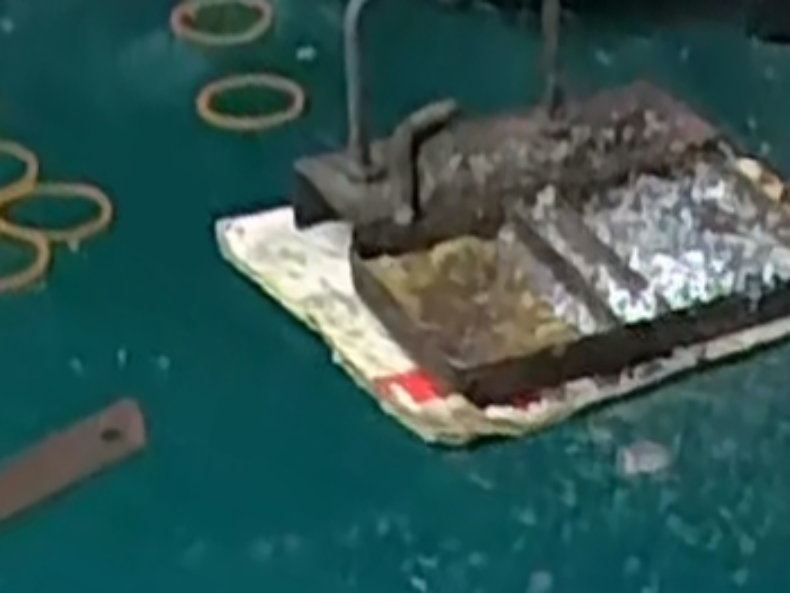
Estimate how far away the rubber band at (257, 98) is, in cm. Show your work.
Edges: (194, 107), (307, 96)
Actual span ~ 3.5 cm
Span in pixels = sqrt((307 - 194)**2 + (107 - 96)**2) = 114 px
Focal length ~ 1760 px
Depth = focal length * actual span / span in pixels = 1760 * 3.5 / 114 = 54.0 cm
